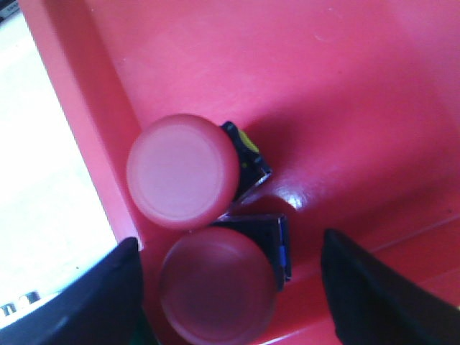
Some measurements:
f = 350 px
alignment offset from the gripper's centerline to the red plastic tray seen at <342, 89> (centimetres): 5.4 right, 4.3 up
axial distance tip to the red plastic tray seen at <342, 89> (centimetres): 8.2
